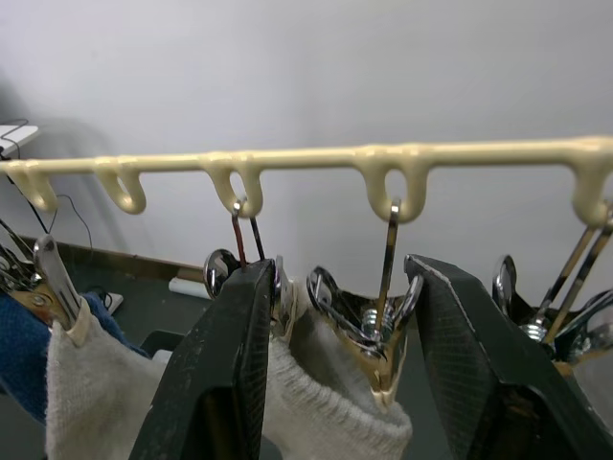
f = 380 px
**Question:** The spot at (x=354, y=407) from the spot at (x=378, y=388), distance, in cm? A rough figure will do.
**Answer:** approx. 1 cm

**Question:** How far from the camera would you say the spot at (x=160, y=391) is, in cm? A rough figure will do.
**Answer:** approx. 6 cm

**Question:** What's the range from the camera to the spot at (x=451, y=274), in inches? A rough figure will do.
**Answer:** approx. 3 in

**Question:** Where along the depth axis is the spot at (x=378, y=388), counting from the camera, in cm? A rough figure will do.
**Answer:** approx. 11 cm

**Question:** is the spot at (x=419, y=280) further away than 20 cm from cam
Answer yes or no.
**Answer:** no

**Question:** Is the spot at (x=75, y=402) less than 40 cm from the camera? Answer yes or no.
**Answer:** yes

